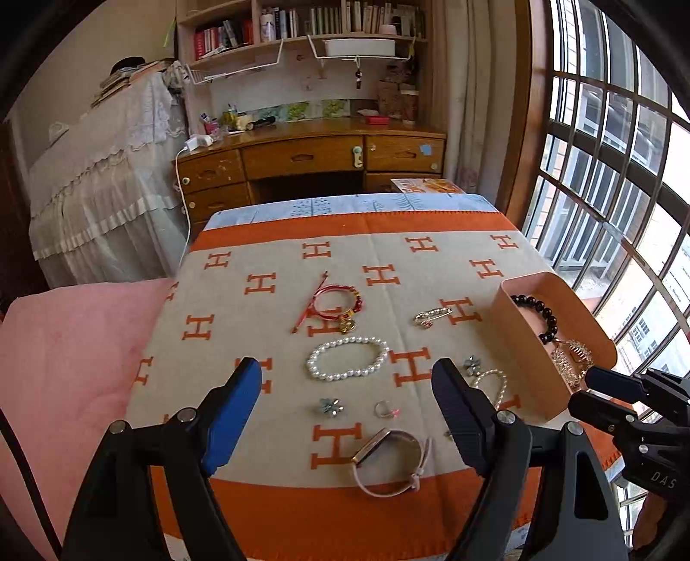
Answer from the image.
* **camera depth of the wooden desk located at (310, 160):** 96.4cm
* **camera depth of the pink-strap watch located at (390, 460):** 20.0cm
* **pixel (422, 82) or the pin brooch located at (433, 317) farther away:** pixel (422, 82)
